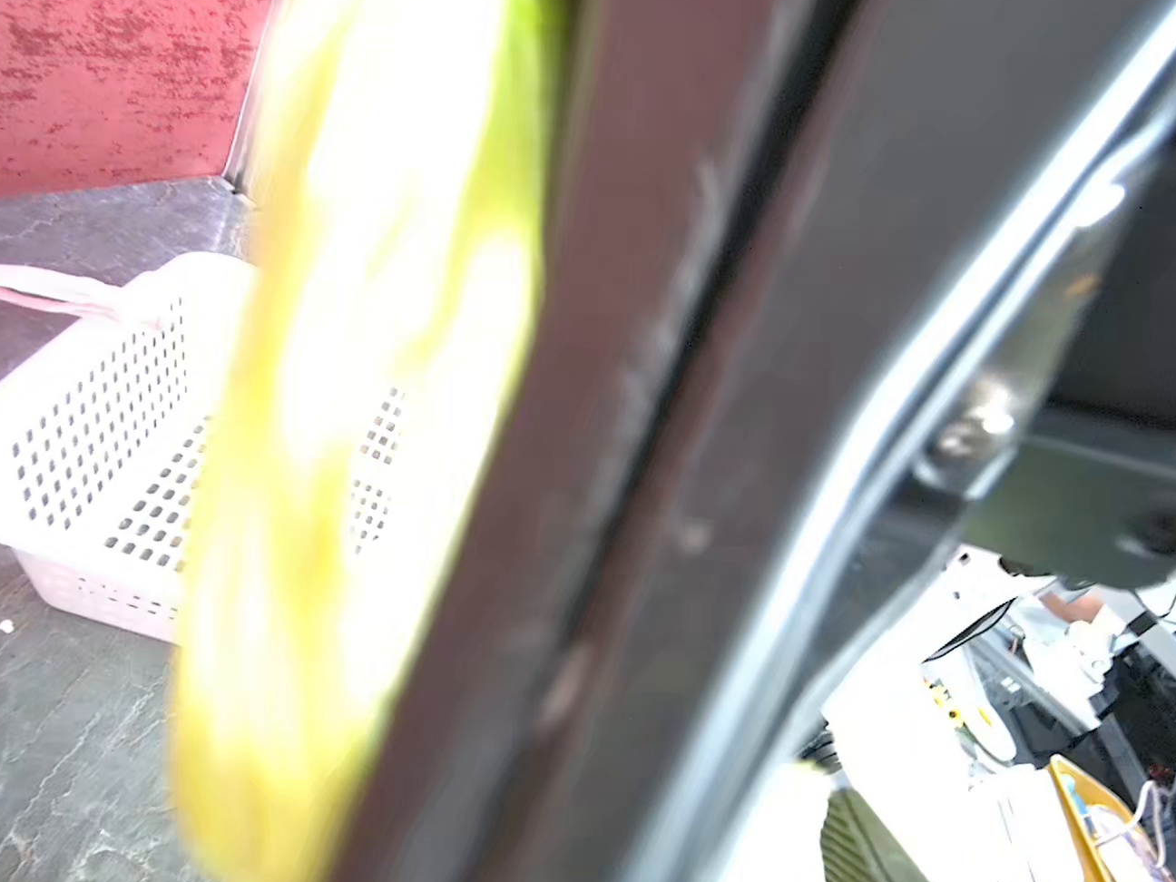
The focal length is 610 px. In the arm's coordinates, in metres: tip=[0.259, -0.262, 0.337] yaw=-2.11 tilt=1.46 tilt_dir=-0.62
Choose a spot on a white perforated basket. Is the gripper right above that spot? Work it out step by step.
White perforated basket: at (98, 426)
Where the gripper would land: below the image
Offset right in the image ≈ -0.214 m
Offset up in the image ≈ 0.262 m
Image right, in the arm's axes = (cos(yaw), sin(yaw)) = (cos(-2.11), sin(-2.11)) = (-0.513, -0.858)
Image up, in the arm's axes = (-sin(yaw), cos(yaw)) = (0.858, -0.513)
Move = offset right * image right + offset up * image up = -0.214 * (-0.513, -0.858) + 0.262 * (0.858, -0.513) = (0.335, 0.049) m
Goal = tip + move = (0.259, -0.262) + (0.335, 0.049) = (0.594, -0.213) m
Distance to move = sqrt(0.335^2 + 0.049^2) = 0.339 m
Lined up (within 0.02 m)? 0.339 >= 0.02, so no
